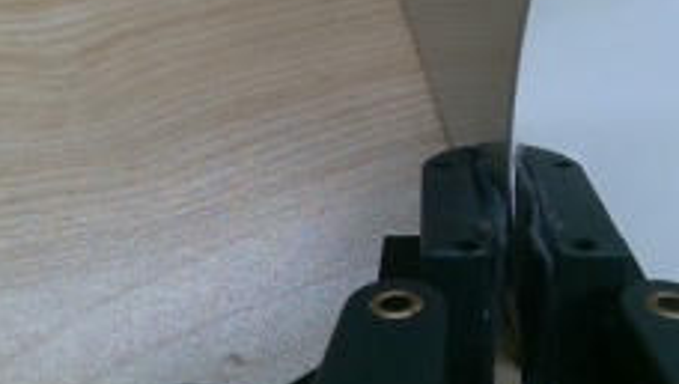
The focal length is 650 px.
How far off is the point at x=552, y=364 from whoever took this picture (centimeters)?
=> 7.4 centimeters
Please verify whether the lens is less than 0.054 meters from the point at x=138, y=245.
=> no
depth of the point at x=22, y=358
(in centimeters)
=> 10.5 centimeters
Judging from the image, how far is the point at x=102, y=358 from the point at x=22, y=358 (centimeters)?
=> 1.2 centimeters
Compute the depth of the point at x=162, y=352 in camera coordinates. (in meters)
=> 0.105 meters
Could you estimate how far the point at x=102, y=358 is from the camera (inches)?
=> 4.1 inches
